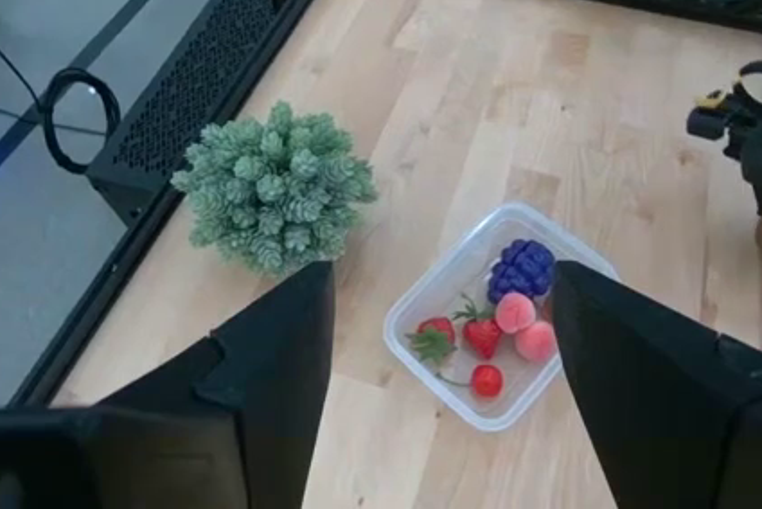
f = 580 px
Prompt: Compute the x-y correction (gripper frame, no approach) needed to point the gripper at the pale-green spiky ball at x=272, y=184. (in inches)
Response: Go 3.9 inches left and 3.3 inches down.

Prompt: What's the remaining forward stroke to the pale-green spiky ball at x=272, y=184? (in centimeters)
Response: The pale-green spiky ball at x=272, y=184: 30.0 centimeters.

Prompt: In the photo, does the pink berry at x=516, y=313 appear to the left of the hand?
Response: no

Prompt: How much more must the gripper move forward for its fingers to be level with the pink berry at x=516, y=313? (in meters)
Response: Approximately 0.310 meters.

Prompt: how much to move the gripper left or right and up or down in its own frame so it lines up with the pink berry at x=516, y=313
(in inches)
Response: It's 3.4 inches right and 7.8 inches down in the gripper's frame.

